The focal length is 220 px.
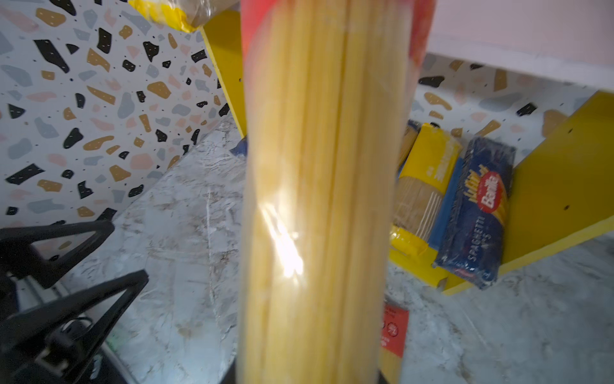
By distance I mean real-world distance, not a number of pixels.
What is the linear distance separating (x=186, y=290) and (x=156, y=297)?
0.07m

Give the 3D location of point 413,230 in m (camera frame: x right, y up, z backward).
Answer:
(0.166, -0.056, -0.321)

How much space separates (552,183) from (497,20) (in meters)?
0.22

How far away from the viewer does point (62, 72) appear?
456mm

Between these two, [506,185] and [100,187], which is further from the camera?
[100,187]

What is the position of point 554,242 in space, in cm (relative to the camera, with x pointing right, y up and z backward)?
(26.3, -5.0, -22.3)

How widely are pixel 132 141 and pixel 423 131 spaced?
2.478 feet

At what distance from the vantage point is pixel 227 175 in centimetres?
63.8

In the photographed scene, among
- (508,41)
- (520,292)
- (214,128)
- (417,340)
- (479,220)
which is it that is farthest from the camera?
(214,128)

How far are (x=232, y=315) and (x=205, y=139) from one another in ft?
1.73

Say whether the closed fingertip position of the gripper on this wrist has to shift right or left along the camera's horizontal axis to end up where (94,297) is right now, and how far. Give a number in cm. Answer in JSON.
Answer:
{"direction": "left", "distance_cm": 15.8}

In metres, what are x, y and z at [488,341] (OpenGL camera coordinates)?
(0.338, -0.256, -0.389)

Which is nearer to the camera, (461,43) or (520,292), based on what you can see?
(461,43)

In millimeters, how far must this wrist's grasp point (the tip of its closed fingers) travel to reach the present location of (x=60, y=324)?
176

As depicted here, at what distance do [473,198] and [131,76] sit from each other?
2.623 ft

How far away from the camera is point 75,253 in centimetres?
23.1

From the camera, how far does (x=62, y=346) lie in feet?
0.51

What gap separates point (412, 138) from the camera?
0.44 meters

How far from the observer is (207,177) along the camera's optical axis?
2.101 ft

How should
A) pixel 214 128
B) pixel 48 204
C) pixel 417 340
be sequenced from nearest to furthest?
1. pixel 417 340
2. pixel 48 204
3. pixel 214 128

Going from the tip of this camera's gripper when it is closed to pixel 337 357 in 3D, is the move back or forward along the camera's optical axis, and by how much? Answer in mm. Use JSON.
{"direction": "back", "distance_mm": 41}

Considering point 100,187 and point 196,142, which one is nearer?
point 100,187

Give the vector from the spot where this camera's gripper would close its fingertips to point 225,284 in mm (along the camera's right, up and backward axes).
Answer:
(-168, -144, -382)

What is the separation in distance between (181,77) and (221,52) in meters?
0.40

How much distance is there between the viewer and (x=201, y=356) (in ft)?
1.34

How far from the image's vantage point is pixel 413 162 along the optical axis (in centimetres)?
39.9

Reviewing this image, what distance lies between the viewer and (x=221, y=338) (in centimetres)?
42.2
